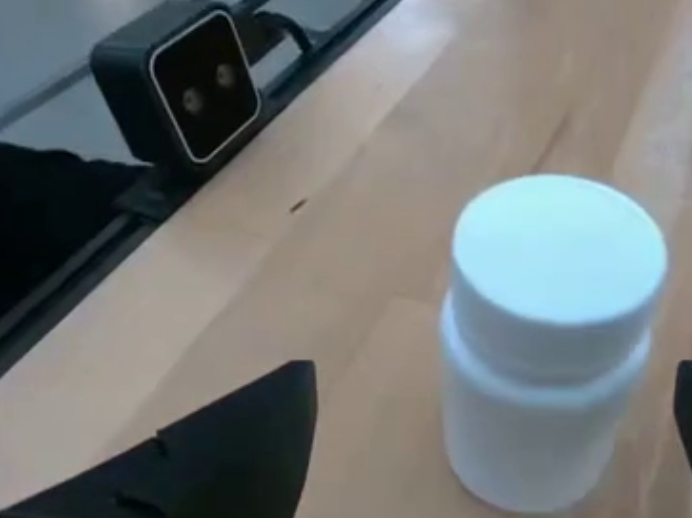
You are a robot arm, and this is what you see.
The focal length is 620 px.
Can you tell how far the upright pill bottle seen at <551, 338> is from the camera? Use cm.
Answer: 9.2 cm
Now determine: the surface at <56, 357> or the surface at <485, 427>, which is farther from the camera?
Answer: the surface at <56, 357>
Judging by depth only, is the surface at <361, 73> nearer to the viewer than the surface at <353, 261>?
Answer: no
